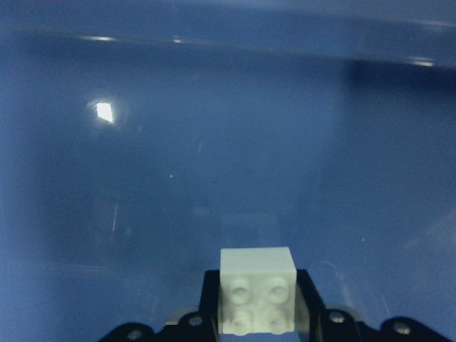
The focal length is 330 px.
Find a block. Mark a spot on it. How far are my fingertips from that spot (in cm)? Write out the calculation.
Where the fingertips would meet: pixel (255, 290), depth ~ 16.0 cm
Block: pixel (257, 276), depth ~ 13.6 cm
Ahead = object depth - fingertip depth = 13.6 - 16.0 = -2.4 cm
Right of the fingertips ~ -0.1 cm
Down from the fingertips ~ -1.5 cm
Distance = sqrt(ahead**2 + right**2 + down**2) = sqrt((-2.4)**2 + (-0.1)**2 + (-1.5)**2) = 2.8 cm
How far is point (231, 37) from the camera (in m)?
0.137
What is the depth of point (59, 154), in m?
0.156
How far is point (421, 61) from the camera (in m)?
0.146
